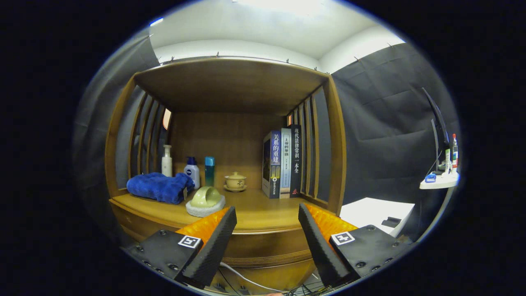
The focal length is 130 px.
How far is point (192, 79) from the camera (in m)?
0.284
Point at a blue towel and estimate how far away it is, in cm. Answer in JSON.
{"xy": [158, 187], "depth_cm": 24.1}
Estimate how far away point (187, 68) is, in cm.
22.4
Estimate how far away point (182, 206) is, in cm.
26.3
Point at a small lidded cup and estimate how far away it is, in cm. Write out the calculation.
Position in the image: (235, 181)
Edge pixels: (224, 182), (245, 182)
Span in the image = 245 - 224 = 21 px
Actual span ≈ 7.9 cm
Depth = focal length × actual span / span in the image = 130 × 7.9 / 21 = 48.9 cm
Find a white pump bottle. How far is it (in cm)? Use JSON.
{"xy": [167, 161], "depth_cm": 42.8}
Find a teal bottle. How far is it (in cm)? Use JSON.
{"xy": [209, 170], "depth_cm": 47.3}
